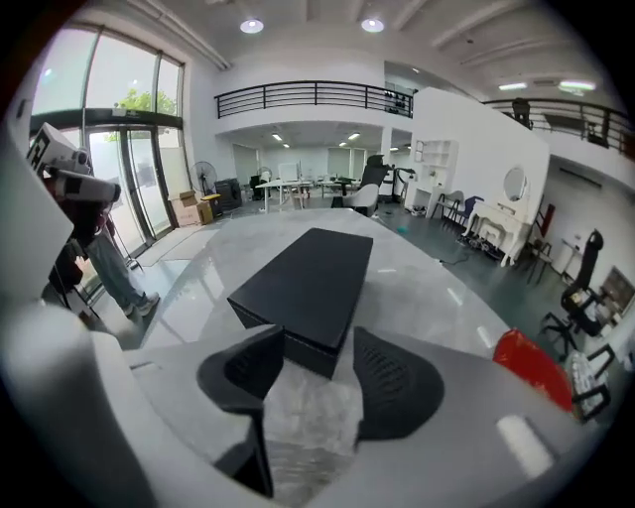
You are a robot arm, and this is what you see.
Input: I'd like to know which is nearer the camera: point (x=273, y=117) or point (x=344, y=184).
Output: point (x=344, y=184)
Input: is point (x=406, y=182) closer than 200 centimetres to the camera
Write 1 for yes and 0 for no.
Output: 0
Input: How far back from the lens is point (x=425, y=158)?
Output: 310 centimetres
